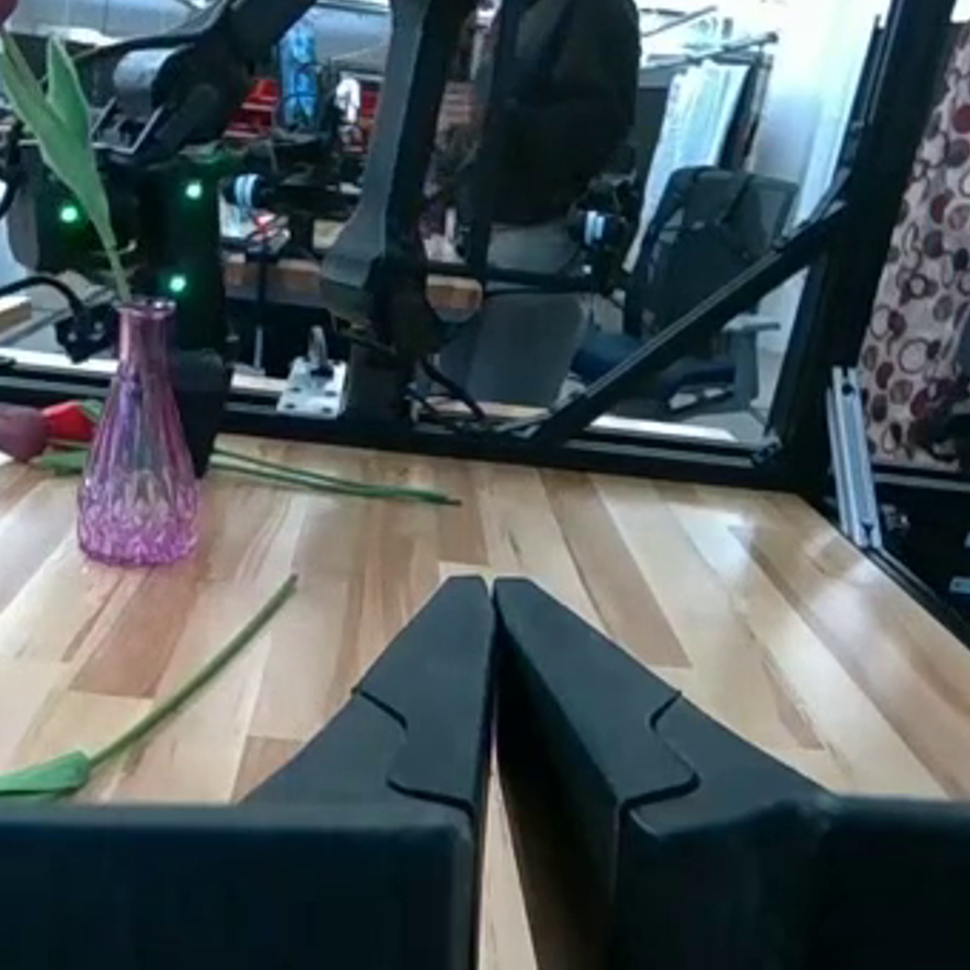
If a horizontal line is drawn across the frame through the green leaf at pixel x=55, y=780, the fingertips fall above it.
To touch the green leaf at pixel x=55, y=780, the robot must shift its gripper 148 mm to the left, 179 mm down and 193 mm forward.
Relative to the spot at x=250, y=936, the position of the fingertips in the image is higher.
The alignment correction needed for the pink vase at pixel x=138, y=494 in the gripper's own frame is 168 mm to the left and 140 mm down.
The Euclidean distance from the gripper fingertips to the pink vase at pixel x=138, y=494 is 446 mm.
